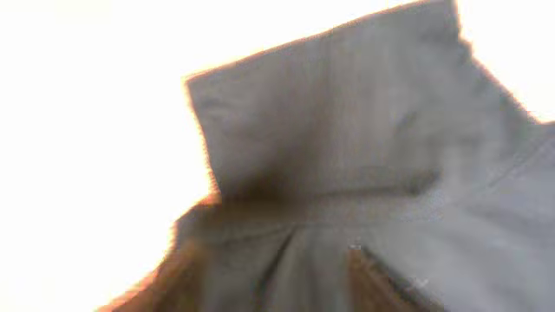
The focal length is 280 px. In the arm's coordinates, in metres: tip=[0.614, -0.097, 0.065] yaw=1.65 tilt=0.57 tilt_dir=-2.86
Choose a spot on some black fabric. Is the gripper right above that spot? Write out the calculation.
Black fabric: pixel (380, 152)
Spot straight below the gripper: (291, 228)
Error right in the picture ≈ 0.048 m
Error up in the picture ≈ 0.041 m
Picture right, in the arm's axes = (cos(yaw), sin(yaw)) = (cos(1.65), sin(1.65)) = (-0.079, 0.997)
Picture up, in the arm's axes = (-sin(yaw), cos(yaw)) = (-0.997, -0.079)
Move = error right * picture right + error up * picture up = 0.048 * (-0.079, 0.997) + 0.041 * (-0.997, -0.079) = (-0.045, 0.045) m
Target = tip + move = (0.614, -0.097) + (-0.045, 0.045) = (0.569, -0.052) m
Length of the move = sqrt((-0.045)^2 + 0.045^2) = 0.064 m
Lined up (within 0.02 m)? 0.064 >= 0.02, so no
